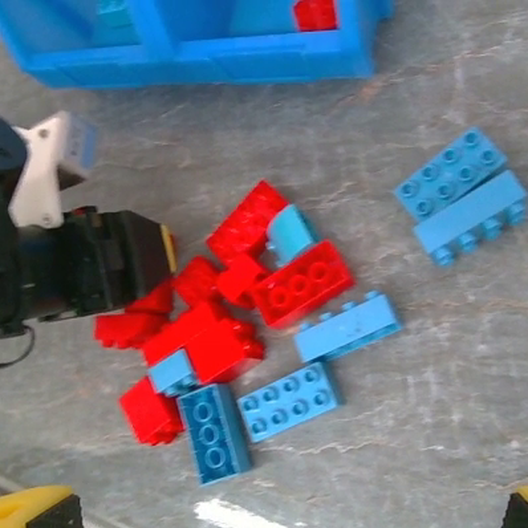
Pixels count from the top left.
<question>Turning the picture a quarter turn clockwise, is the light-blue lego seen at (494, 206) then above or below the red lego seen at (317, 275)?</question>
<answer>below</answer>
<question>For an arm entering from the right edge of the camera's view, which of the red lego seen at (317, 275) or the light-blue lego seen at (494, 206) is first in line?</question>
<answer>the light-blue lego</answer>
